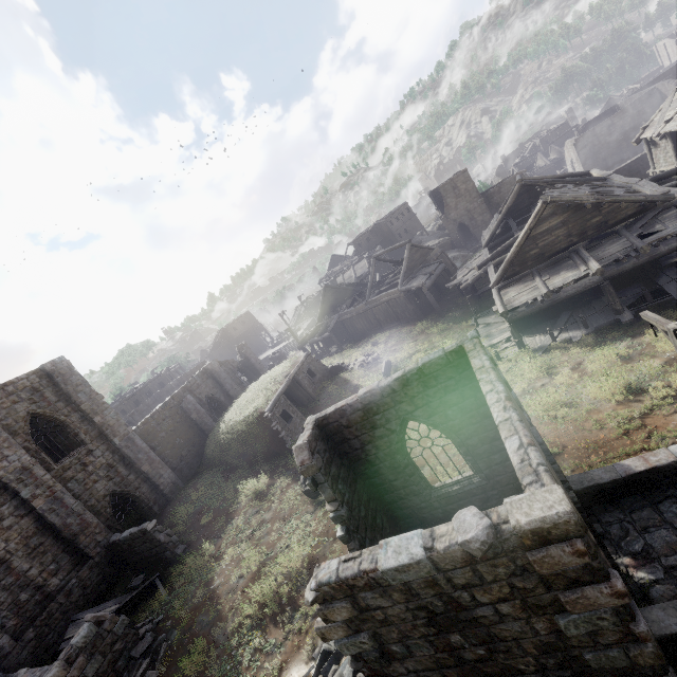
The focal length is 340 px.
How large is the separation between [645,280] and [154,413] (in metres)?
30.1

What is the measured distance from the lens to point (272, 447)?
2019cm

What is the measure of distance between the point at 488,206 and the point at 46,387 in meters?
52.4

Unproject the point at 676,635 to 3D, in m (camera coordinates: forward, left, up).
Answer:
(5.88, -5.87, -5.15)

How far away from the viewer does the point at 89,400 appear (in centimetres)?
1997

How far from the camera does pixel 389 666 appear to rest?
19.2 feet

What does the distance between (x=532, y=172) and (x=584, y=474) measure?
73.9 m

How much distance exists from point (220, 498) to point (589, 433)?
17.9m

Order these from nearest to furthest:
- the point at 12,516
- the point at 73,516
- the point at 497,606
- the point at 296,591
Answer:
the point at 497,606
the point at 296,591
the point at 12,516
the point at 73,516

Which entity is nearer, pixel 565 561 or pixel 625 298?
pixel 565 561

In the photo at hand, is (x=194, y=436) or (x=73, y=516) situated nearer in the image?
(x=73, y=516)

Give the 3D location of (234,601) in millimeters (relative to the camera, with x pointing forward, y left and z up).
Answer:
(12609, 3881, -9792)

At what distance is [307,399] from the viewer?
24.9 metres

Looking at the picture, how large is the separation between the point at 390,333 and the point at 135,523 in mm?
23352

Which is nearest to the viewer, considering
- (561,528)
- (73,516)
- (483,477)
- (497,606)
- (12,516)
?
(561,528)

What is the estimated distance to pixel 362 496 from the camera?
36.2ft

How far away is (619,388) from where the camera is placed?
1228cm

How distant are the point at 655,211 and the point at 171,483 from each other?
99.3 ft

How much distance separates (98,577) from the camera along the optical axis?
16438 millimetres

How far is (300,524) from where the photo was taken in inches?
577

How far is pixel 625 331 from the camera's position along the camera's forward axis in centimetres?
1581

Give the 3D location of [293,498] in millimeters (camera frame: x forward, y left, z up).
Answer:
(16469, 2187, -7797)

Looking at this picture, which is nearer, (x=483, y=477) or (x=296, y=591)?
(x=483, y=477)
